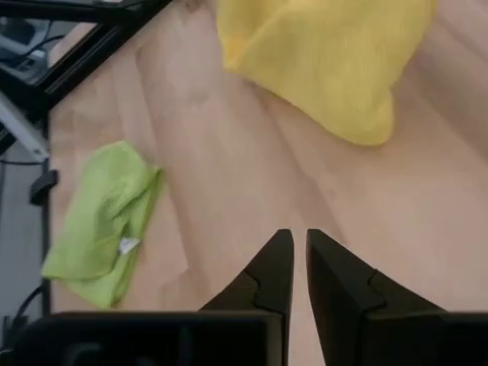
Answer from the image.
Operator: What's your best estimate of how long the cloth @ (89, 260) is? Report lengths in centimetres. A rough figure will do. Spell it out.
Robot: Sixteen centimetres
Operator: So how far is the white tag @ (128, 242) from the cloth @ (89, 260)? Report lengths in centimetres. A rough figure will do. Spell it out.
Robot: Four centimetres
